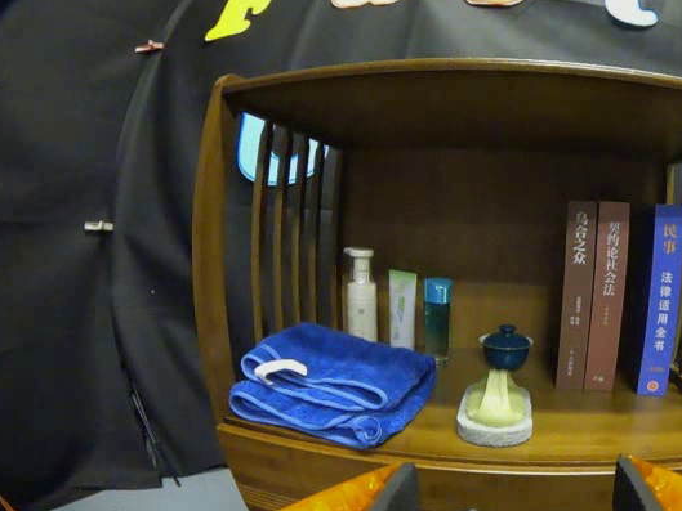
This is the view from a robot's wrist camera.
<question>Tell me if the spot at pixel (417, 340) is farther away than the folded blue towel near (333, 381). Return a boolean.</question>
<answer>true</answer>
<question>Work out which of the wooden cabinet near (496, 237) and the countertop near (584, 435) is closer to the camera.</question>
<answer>countertop</answer>
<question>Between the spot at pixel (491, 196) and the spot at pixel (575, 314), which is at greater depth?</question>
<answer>spot at pixel (491, 196)</answer>
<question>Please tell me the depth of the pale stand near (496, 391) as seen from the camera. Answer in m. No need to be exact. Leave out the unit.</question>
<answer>0.35</answer>
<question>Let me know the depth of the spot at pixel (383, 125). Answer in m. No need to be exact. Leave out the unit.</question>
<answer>0.53</answer>
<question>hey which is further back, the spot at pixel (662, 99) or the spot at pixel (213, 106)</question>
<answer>spot at pixel (213, 106)</answer>
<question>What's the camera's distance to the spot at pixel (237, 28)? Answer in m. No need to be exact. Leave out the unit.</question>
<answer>1.22</answer>
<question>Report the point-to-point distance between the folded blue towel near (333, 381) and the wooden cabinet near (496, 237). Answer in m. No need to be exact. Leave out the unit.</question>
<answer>0.38</answer>
